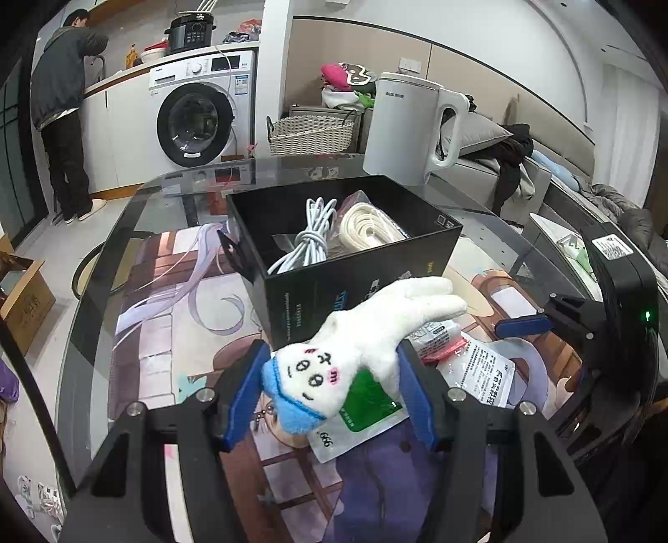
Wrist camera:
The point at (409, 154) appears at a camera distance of 0.442 m.
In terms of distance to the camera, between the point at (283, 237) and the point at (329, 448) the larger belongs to the point at (283, 237).
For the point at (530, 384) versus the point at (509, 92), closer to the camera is the point at (530, 384).
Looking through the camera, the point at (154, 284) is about 0.212 m away.
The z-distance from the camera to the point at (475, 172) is 1.224 m.
